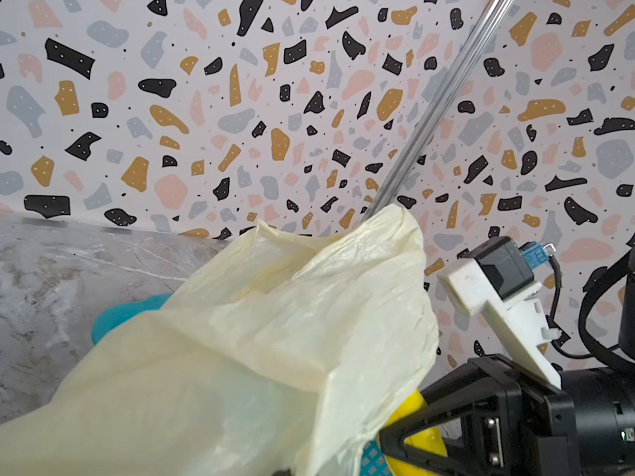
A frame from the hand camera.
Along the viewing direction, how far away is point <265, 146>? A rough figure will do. about 72 centimeters
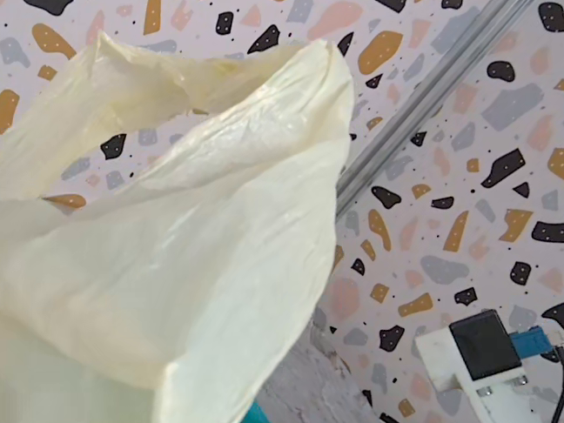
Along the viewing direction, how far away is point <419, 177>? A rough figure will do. about 95 centimeters
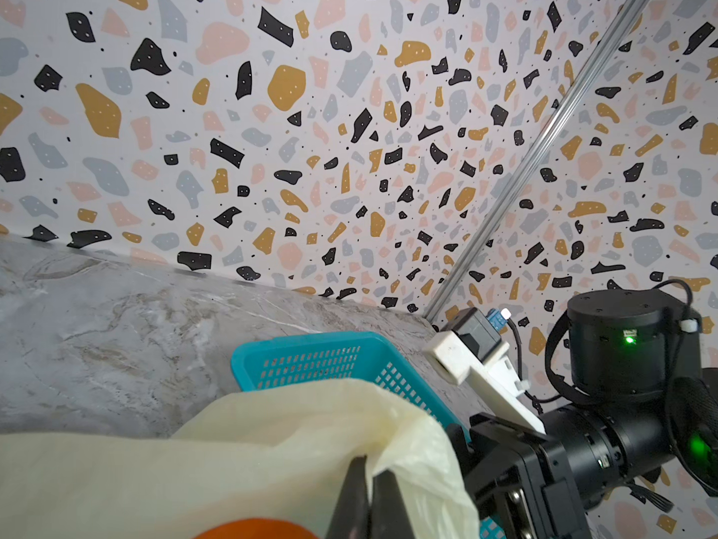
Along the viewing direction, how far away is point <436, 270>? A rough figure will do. about 96 centimeters
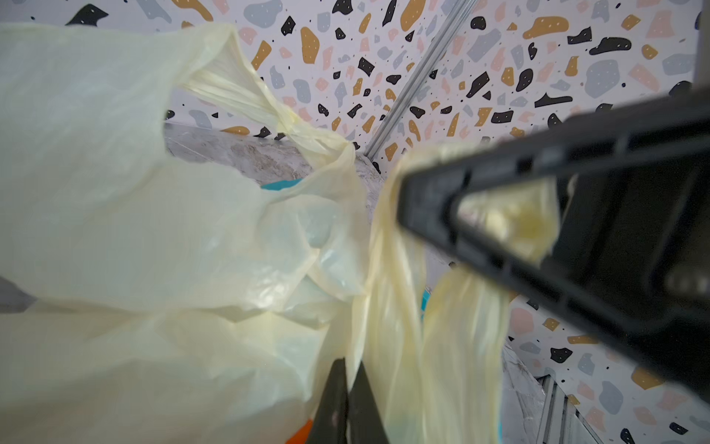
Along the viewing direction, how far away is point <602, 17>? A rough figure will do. about 47 centimeters
